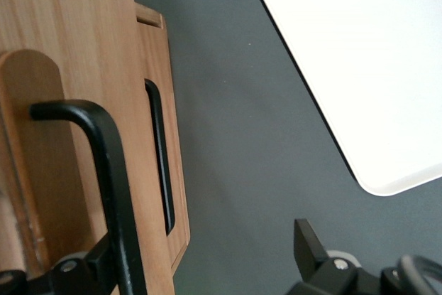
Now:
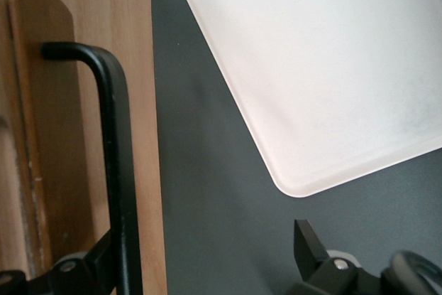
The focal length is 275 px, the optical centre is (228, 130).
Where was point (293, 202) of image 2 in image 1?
[377, 201]
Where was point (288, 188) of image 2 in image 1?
[372, 187]
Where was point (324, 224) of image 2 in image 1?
[410, 222]
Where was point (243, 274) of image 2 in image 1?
hidden
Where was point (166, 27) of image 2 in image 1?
[235, 27]
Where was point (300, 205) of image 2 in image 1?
[384, 203]
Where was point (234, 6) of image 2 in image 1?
[313, 0]
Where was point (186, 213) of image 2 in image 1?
[261, 219]
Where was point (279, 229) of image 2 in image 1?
[361, 229]
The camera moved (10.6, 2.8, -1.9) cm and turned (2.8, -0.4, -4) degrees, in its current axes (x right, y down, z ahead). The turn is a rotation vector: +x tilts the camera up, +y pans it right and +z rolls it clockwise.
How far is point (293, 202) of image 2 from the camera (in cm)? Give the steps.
Same point in image 1: (377, 201)
Lens distortion: small
Corrected for the turn = (377, 201) rotated by (-2.8, 0.4, 4) degrees = (376, 226)
Parallax in x = 376 - 293 = 83 px
Pixels from centre = 376 - 228 = 148 px
Depth = (focal length * move right - pixels from centre * move ahead) / parallax = (275 * 10.6 - 148 * (-1.9)) / 83 = (2915 - (-281.2)) / 83 = 3196.2 / 83 = 38.5 cm
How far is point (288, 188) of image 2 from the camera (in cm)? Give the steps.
Same point in image 1: (372, 187)
Lens distortion: small
Corrected for the turn = (372, 187) rotated by (-2.8, 0.4, 4) degrees = (371, 212)
Parallax in x = 371 - 288 = 83 px
Pixels from centre = 371 - 228 = 143 px
Depth = (focal length * move right - pixels from centre * move ahead) / parallax = (275 * 10.6 - 143 * (-1.9)) / 83 = (2915 - (-271.7)) / 83 = 3186.7 / 83 = 38.4 cm
